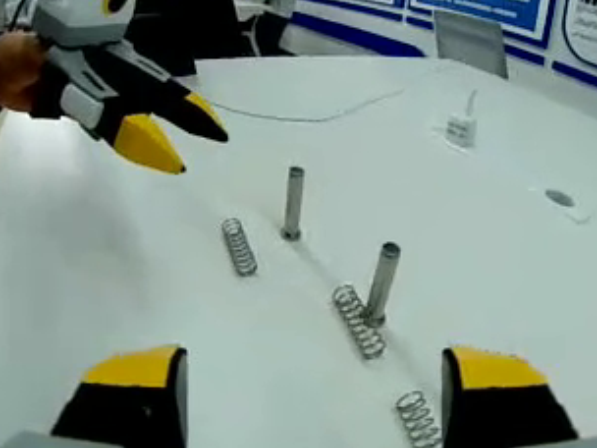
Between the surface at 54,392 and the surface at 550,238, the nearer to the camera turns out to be the surface at 54,392.
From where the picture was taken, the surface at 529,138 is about 60.0 cm away.
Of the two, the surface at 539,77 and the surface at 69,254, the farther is the surface at 539,77.
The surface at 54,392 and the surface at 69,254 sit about 12.2 cm from each other.
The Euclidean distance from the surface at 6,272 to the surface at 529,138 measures 71.1 cm.
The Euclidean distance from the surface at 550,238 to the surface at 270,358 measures 29.2 cm.
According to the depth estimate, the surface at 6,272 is 24.5 cm from the camera.
